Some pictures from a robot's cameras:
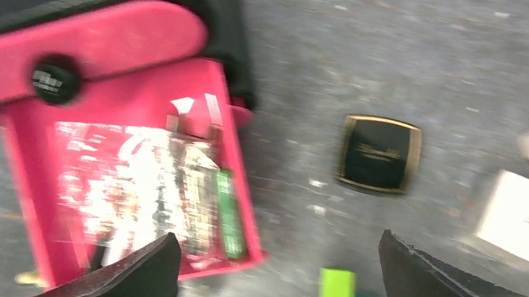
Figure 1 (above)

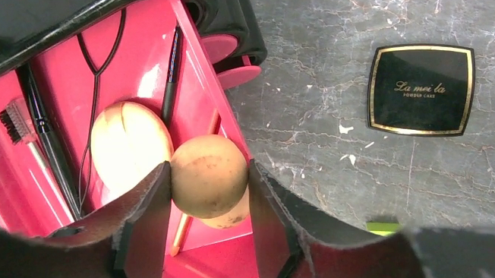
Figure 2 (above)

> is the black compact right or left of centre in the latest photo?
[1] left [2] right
2
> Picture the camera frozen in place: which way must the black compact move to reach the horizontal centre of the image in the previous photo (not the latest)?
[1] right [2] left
2
